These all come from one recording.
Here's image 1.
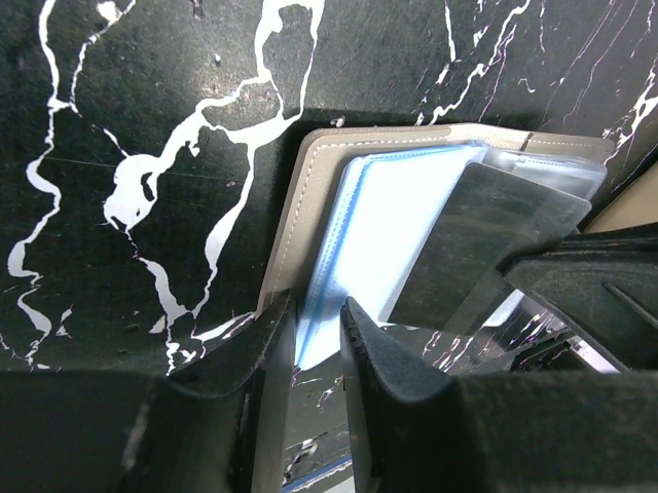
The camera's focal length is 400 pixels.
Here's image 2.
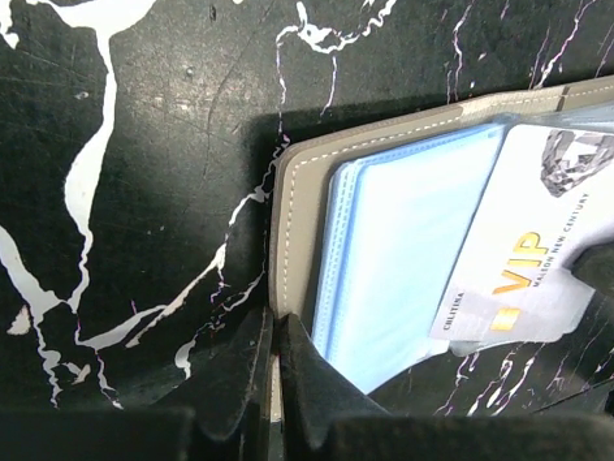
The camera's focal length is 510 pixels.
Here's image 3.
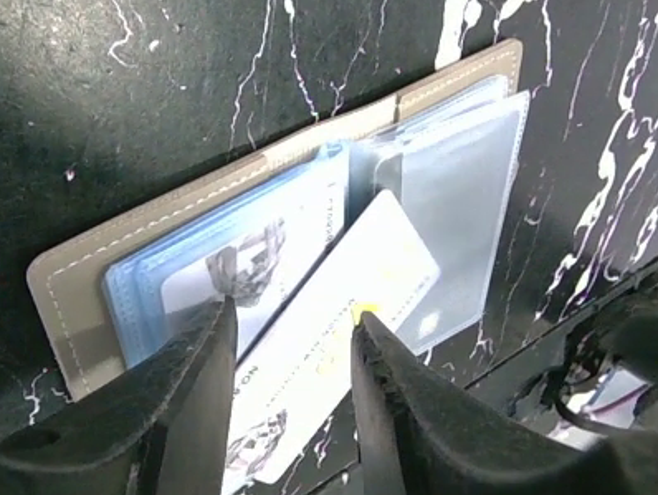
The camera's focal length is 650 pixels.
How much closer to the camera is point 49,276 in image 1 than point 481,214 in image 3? 12 cm
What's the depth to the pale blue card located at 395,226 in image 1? about 14 cm
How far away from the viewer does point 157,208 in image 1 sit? about 10 cm
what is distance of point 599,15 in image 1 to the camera about 15 cm
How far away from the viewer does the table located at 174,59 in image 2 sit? about 10 cm
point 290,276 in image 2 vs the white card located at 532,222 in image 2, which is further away the white card located at 532,222 in image 2
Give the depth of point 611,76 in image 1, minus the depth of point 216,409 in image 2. 10 cm
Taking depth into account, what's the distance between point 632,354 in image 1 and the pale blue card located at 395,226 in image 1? about 12 cm
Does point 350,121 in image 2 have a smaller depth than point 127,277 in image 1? no
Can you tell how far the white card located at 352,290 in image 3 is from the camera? about 18 cm
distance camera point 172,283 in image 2 about 13 cm
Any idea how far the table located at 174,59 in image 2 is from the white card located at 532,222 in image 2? about 12 cm
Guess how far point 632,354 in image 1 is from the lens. about 17 cm
